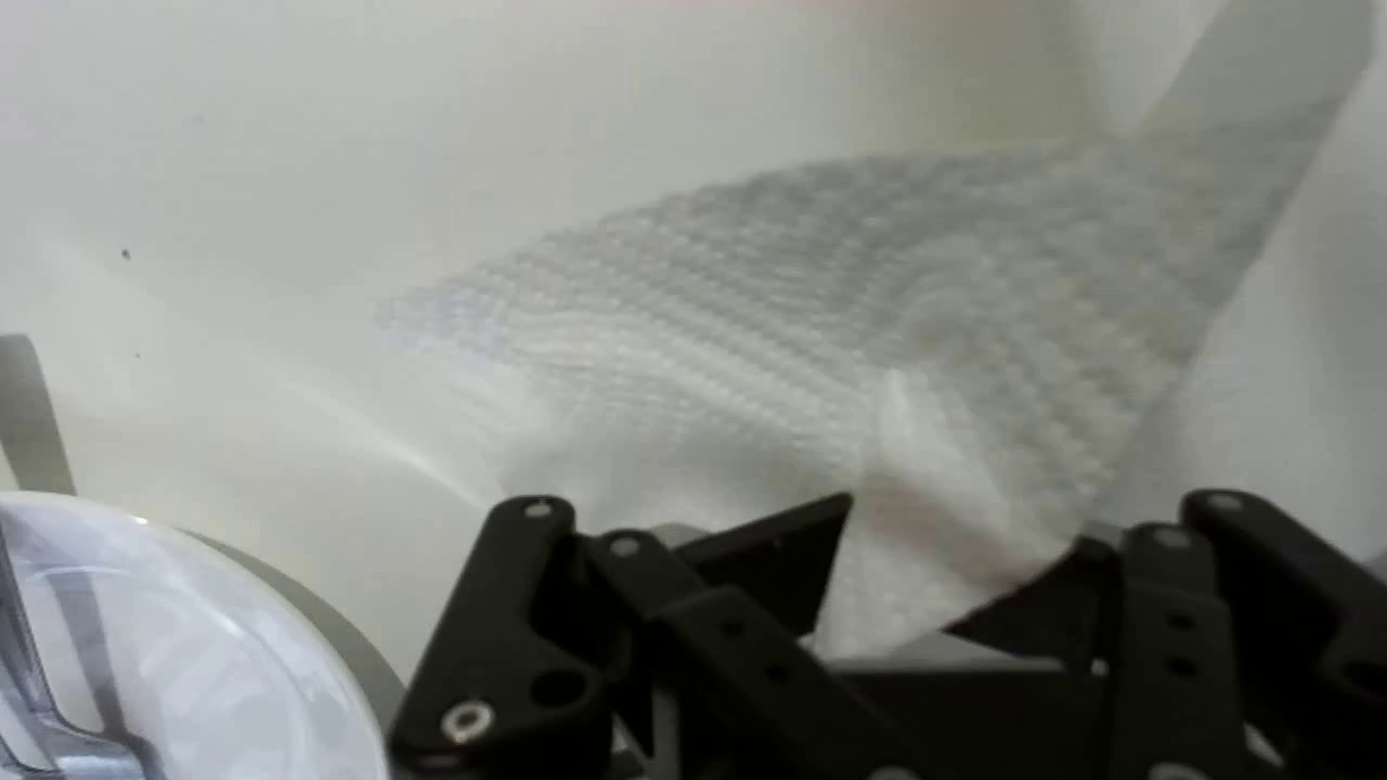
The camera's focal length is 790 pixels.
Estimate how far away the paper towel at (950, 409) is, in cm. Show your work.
Physical size ≈ 9.2 cm
Edges: (864, 159), (1011, 587)
Size in pixels = √((1011 − 864)² + (587 − 159)²) = 453 px
Distance = focal length × physical size ÷ size in pixels = 790 × 9.2 ÷ 453 = 16.0 cm
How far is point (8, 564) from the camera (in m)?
0.220
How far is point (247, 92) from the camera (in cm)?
18.0
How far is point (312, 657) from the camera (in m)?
0.224
